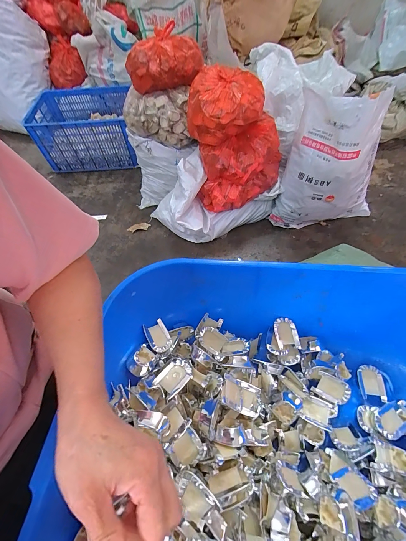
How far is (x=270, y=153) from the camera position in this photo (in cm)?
105.3

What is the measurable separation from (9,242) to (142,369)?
257 mm

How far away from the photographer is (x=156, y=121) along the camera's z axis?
1018mm

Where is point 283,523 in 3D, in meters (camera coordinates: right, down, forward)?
(0.094, 0.295, 0.277)

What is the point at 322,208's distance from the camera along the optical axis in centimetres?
109.7

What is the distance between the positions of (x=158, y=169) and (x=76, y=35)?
3.990 ft

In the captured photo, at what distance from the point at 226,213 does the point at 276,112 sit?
61.5 centimetres

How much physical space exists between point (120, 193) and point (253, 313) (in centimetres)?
127.5

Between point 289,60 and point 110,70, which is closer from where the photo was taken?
point 289,60

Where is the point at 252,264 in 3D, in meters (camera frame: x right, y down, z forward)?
(0.079, -0.010, 0.381)

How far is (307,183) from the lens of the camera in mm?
1025

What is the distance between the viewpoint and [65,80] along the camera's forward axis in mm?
1623

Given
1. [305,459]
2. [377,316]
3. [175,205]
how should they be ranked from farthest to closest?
[175,205], [377,316], [305,459]

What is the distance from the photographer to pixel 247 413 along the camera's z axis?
33.2 cm

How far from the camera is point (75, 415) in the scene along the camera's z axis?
0.19 m

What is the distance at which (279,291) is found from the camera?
403 millimetres

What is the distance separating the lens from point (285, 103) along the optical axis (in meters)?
1.17

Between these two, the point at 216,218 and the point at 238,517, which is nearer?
the point at 238,517

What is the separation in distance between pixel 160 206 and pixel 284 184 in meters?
0.63

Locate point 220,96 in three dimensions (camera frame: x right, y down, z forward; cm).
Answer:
(6.0, -61.5, 84.1)

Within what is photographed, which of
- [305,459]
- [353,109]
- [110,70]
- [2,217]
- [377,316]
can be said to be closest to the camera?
[2,217]

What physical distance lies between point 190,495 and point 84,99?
2025mm

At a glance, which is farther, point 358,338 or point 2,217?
point 358,338
